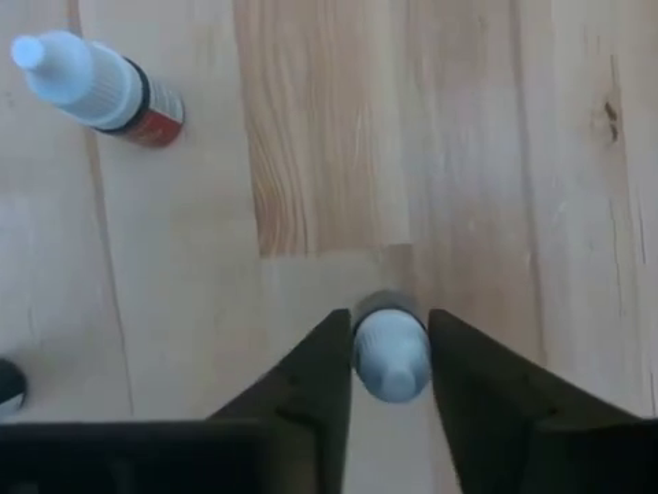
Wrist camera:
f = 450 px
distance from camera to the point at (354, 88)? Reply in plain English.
The point at (354, 88) sits about 0.125 metres away.
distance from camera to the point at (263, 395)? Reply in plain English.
The point at (263, 395) sits about 0.065 metres away.
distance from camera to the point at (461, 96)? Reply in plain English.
The point at (461, 96) sits about 0.122 metres away.
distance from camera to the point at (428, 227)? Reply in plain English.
The point at (428, 227) sits about 0.125 metres away.
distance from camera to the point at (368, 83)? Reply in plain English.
The point at (368, 83) sits about 0.124 metres away.
